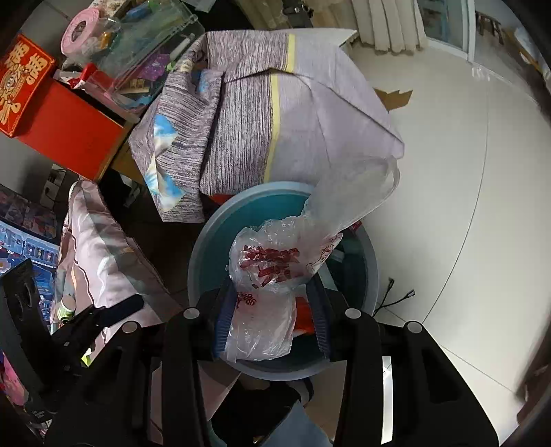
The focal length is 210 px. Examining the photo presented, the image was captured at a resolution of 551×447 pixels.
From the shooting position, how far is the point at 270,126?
0.273 meters

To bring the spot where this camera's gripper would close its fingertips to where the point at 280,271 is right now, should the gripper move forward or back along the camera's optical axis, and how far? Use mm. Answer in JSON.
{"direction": "back", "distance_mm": 30}

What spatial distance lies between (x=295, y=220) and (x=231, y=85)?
0.284 metres

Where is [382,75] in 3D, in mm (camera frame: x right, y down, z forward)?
(533, -710, 741)

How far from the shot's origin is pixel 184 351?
55 millimetres

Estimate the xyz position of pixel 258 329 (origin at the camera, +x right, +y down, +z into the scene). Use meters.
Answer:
(-0.007, 0.058, 0.103)

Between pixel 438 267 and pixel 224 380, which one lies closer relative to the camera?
pixel 224 380

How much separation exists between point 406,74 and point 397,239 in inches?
32.56

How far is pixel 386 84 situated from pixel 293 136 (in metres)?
0.823

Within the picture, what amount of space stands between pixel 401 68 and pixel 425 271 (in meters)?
0.966

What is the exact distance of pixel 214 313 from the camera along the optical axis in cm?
7.7

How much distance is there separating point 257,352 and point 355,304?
0.132m

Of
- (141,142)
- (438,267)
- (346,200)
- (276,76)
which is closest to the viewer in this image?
(346,200)

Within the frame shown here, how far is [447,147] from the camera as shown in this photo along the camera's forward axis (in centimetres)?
53.3

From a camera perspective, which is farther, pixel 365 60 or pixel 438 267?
pixel 365 60

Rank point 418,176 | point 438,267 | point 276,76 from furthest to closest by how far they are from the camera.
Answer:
point 418,176
point 438,267
point 276,76

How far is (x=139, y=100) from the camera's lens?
401 millimetres

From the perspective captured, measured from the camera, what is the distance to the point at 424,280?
47.3 cm

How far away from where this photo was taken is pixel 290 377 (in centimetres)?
17.8

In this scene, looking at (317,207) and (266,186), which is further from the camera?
(266,186)

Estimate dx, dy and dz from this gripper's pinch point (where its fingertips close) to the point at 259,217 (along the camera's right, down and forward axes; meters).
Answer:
(-0.019, -0.042, 0.171)

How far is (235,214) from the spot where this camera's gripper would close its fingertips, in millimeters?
169

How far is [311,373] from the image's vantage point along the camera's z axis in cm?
17.3

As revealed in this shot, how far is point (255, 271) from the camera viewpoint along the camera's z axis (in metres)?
0.099

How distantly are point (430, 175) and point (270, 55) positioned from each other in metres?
0.612

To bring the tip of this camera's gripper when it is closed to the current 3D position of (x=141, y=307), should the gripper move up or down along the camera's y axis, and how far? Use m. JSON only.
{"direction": "down", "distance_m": 0.054}

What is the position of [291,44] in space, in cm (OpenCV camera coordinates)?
(3.0, -28.6, 25.3)
